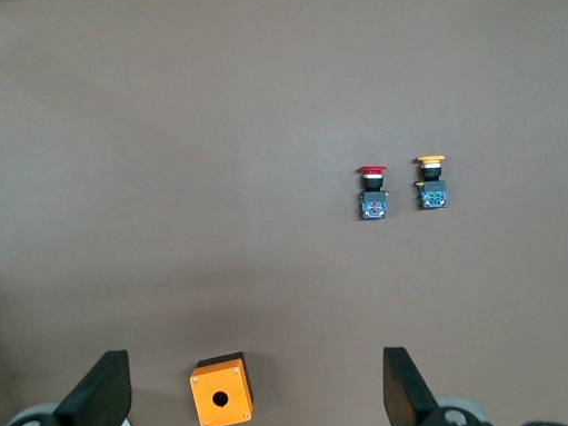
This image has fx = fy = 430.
The orange box width?
Answer:
About 7.9 centimeters.
